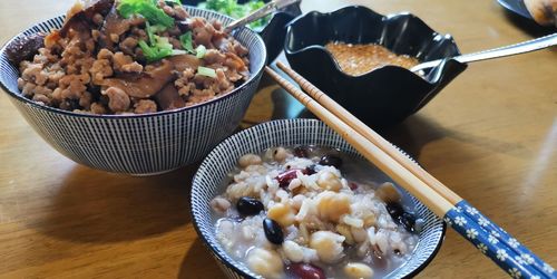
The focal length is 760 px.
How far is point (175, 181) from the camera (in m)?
0.443
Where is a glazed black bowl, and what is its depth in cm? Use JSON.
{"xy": [375, 84], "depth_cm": 45.4}
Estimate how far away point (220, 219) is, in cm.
38.5
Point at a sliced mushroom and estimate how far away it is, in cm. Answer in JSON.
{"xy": [144, 82], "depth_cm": 41.1}
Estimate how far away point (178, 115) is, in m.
0.388
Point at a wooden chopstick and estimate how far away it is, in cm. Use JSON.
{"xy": [370, 150], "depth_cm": 38.1}
